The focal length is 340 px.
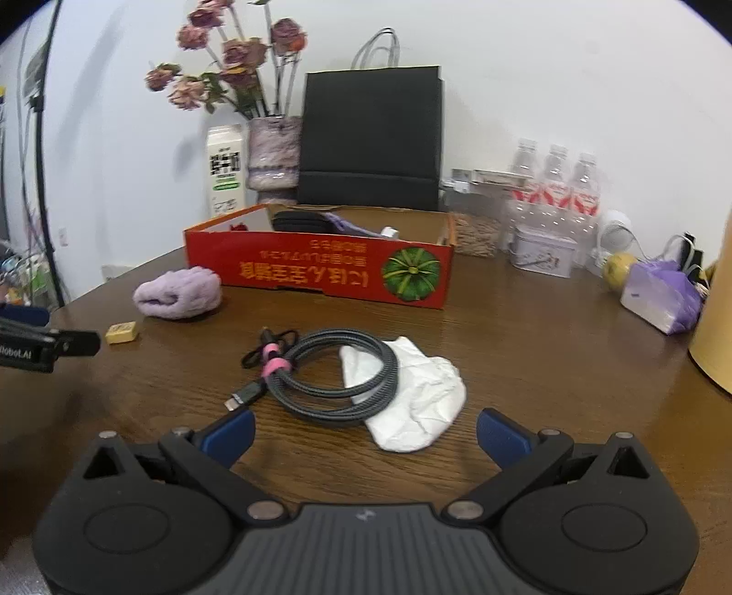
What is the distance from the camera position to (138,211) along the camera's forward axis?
85.6 centimetres

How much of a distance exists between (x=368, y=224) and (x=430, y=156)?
6.06 inches

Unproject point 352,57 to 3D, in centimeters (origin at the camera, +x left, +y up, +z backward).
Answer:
(3.0, 55.5, -52.9)

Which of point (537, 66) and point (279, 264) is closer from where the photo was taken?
point (279, 264)

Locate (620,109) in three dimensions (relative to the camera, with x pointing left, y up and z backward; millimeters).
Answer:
(-492, 428, -414)

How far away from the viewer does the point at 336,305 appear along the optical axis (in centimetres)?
35.3

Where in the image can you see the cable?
(334,378)

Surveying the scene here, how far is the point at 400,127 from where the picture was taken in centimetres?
48.5

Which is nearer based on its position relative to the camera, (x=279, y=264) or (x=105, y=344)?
(x=105, y=344)

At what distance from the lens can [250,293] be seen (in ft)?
1.23

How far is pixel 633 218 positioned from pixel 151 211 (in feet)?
4.11

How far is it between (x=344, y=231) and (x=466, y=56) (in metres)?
0.47

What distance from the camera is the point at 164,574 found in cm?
3.4

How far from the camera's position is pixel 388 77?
1.482 feet

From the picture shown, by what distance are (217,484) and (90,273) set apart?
1539 millimetres

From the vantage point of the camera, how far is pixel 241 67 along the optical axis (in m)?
0.41

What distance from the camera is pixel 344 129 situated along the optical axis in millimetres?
516

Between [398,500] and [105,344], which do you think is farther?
[105,344]
